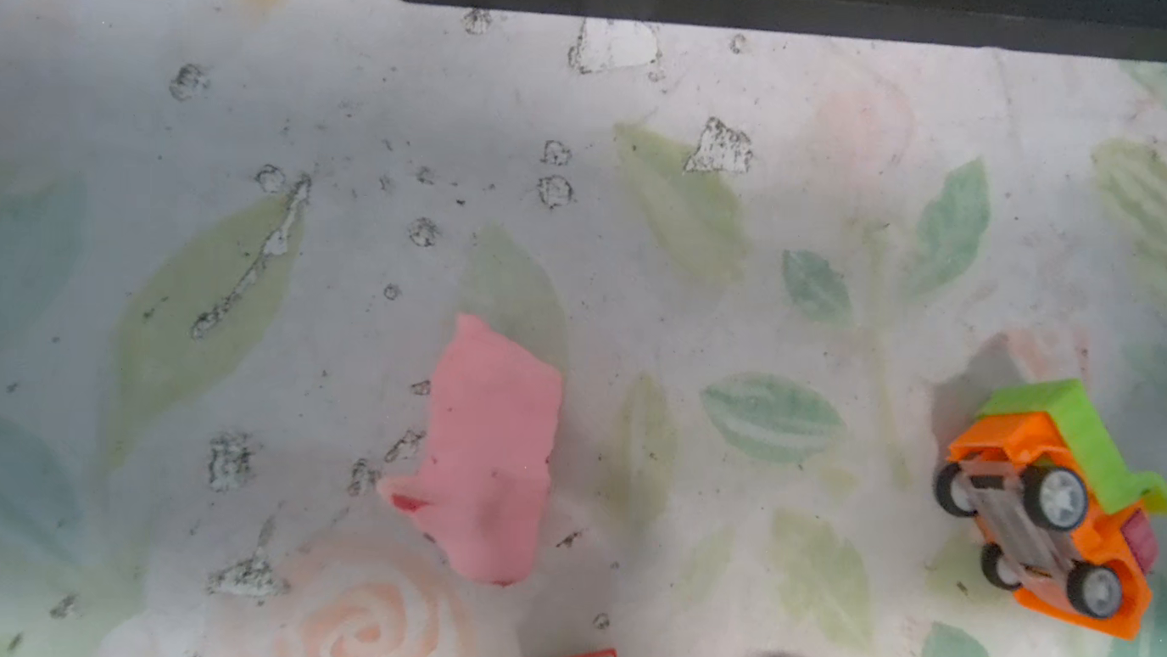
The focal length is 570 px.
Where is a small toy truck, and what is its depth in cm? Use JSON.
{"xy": [1035, 475], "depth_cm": 12.1}
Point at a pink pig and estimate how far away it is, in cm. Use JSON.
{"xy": [471, 496], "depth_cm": 10.1}
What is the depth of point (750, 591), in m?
0.138
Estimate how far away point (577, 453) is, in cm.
13.2
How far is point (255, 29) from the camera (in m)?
0.123
